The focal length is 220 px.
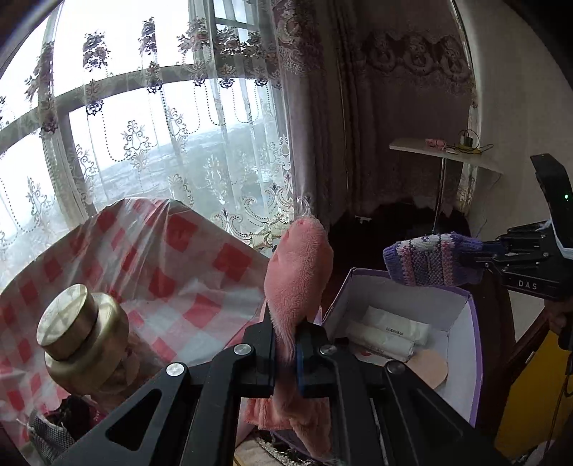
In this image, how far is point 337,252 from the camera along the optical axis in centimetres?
145.2

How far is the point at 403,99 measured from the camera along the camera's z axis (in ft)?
3.661

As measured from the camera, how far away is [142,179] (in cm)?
63.1

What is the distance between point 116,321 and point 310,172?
101.8 cm

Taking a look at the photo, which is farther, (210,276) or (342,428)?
(210,276)

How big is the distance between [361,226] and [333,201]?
381 mm

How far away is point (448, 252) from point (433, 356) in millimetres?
238

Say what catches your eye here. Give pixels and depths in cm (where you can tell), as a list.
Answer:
- pink fleece cloth [299,280]: 10.7 cm
- sock [429,263]: 21.4 cm
- brass jar [84,334]

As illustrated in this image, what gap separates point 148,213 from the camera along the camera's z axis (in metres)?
0.399

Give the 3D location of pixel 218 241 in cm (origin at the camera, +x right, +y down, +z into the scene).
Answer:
(-10.7, -0.9, 36.2)

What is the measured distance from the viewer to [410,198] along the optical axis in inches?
62.71

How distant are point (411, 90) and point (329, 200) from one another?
105.3 centimetres

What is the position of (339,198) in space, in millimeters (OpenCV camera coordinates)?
(410, -348, 1531)

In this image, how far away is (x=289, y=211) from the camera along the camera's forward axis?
129.4cm

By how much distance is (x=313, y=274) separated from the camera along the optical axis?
0.109 meters

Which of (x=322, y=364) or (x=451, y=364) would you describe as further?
(x=451, y=364)

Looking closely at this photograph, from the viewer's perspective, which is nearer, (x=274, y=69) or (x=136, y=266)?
(x=136, y=266)

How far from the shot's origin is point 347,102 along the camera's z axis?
1.226m
